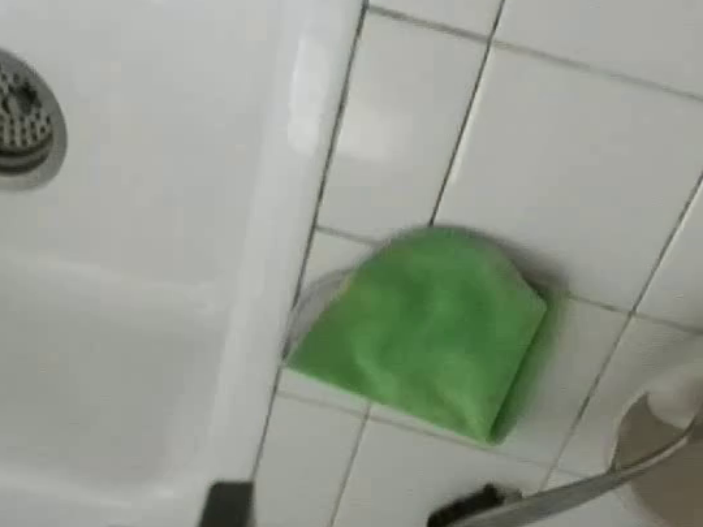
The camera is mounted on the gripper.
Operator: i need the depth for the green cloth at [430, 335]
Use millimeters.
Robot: Roughly 488 mm.
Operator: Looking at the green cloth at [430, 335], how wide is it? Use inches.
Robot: 4.3 in wide.
